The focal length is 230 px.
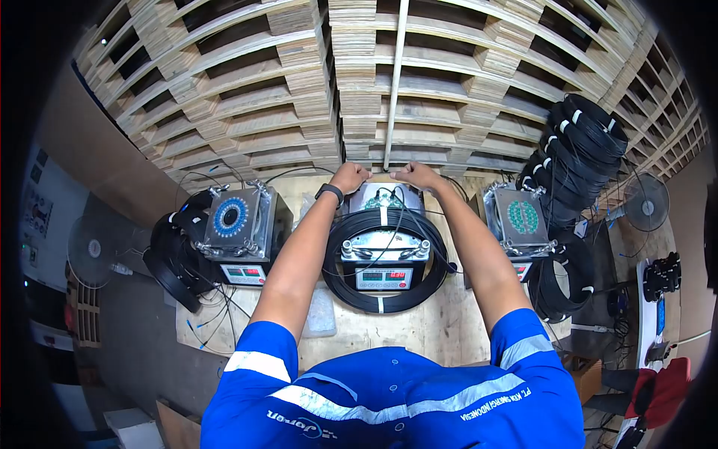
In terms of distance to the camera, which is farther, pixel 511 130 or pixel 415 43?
pixel 511 130

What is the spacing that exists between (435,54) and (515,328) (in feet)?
2.464

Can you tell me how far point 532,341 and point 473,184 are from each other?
802mm

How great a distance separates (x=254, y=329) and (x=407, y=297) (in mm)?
473

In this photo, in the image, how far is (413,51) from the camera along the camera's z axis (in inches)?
20.05

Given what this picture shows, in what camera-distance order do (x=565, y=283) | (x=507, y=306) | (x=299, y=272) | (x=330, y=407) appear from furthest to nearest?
(x=565, y=283) → (x=299, y=272) → (x=507, y=306) → (x=330, y=407)

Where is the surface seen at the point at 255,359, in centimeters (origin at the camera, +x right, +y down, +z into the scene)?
(-13.7, 14.5, 21.9)

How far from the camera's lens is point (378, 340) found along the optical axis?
0.711 meters

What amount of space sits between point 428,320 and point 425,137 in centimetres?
70.9

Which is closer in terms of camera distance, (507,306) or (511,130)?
(507,306)

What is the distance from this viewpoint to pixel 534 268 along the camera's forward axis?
2.149 feet

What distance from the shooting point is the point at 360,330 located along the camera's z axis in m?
0.722

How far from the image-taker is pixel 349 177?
1.671 ft

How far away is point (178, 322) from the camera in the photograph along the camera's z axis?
2.328 ft

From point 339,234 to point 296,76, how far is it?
52.3 centimetres

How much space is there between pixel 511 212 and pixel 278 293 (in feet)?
1.967

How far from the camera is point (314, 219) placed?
39.9 centimetres

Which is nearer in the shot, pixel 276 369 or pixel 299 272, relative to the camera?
pixel 276 369

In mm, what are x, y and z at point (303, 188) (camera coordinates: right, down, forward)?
(-273, -191, 881)

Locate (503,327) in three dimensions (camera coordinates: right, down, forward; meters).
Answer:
(0.180, 0.124, 0.259)

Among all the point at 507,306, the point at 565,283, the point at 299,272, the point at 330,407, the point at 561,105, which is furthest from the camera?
the point at 565,283

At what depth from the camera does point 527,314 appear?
256 millimetres

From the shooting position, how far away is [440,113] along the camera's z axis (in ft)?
2.489
